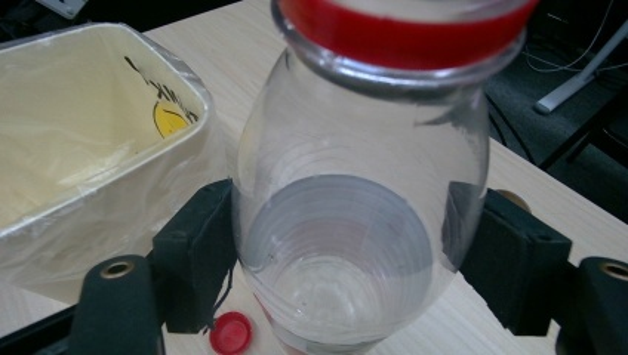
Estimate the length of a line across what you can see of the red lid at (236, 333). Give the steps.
Physical size ≈ 3.2 cm
Opposite edges: (211, 333), (251, 333)
Size in the image = 251 - 211 = 40 px
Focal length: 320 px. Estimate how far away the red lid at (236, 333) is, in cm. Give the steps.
Depth = focal length * physical size / size in the image = 320 * 3.2 / 40 = 25.6 cm
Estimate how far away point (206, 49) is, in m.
0.487
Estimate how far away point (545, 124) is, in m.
1.388
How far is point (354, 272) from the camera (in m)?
0.070
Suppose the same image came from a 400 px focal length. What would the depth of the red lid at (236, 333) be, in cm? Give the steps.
Depth = focal length * physical size / size in the image = 400 * 3.2 / 40 = 32.0 cm
